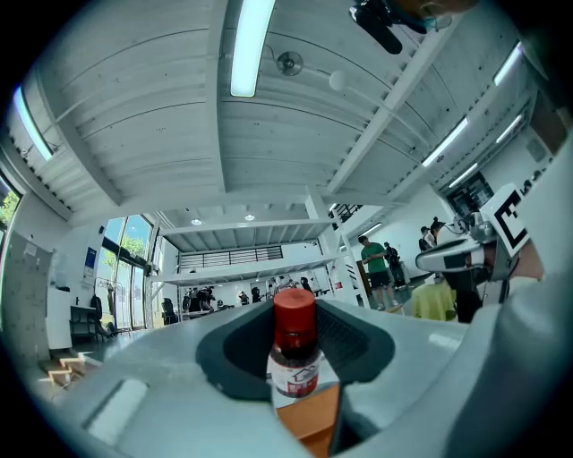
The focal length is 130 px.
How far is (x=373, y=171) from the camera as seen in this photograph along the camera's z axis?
7.250 ft

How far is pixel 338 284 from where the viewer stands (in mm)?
1452

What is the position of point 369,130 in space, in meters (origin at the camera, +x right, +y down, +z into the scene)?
(1.051, -1.351, 1.368)

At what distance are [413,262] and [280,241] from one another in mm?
4241

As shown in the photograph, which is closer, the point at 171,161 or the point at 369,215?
the point at 171,161

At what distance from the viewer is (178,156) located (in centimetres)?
124.7

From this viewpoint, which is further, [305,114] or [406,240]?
[406,240]

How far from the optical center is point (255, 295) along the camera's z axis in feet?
8.725

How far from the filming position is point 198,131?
1096 millimetres

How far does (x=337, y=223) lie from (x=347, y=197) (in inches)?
50.91

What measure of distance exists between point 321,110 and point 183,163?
1783 mm

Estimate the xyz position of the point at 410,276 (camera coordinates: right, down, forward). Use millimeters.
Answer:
(3811, 1391, 3295)

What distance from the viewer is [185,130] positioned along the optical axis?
1022 mm

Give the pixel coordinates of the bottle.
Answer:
(295, 345)

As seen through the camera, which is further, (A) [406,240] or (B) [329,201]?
(A) [406,240]

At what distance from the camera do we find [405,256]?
3507mm

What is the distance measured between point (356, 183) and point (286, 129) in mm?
1828

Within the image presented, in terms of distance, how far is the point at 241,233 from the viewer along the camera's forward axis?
4.448 feet
